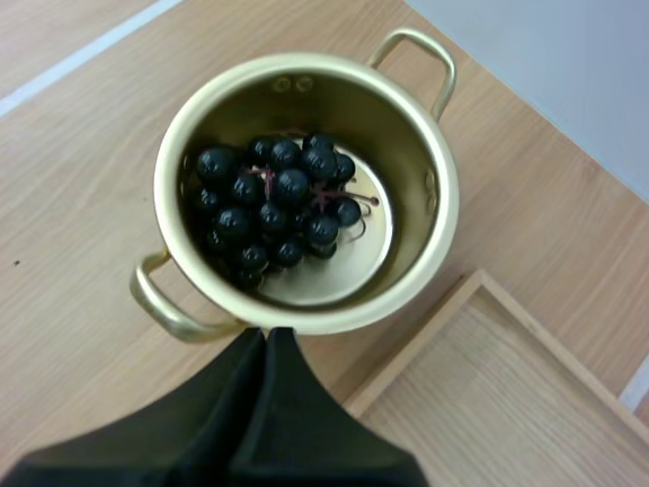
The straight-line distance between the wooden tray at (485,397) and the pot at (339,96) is 208mm.
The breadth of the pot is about 162mm.
